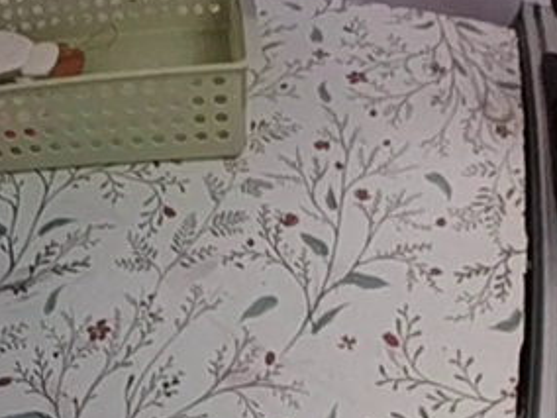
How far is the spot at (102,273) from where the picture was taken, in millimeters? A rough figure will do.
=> Approximately 401 mm
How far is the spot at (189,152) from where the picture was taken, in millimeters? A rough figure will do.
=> Approximately 471 mm
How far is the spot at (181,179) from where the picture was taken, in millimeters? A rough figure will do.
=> Approximately 464 mm
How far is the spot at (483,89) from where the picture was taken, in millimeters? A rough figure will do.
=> Approximately 557 mm
